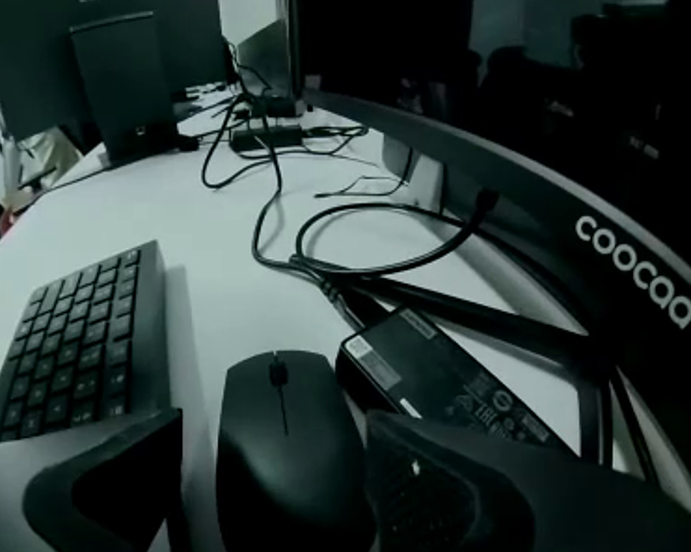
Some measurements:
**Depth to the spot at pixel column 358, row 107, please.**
The spot at pixel column 358, row 107 has a depth from the camera of 0.186 m.

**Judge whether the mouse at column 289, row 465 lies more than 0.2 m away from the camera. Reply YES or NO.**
NO

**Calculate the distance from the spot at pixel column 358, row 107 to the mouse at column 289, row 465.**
The 3D distance between the spot at pixel column 358, row 107 and the mouse at column 289, row 465 comes to 0.212 m.

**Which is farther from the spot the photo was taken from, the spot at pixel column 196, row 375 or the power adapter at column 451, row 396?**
Of the spot at pixel column 196, row 375 and the power adapter at column 451, row 396, the more remote from the camera is the spot at pixel column 196, row 375.

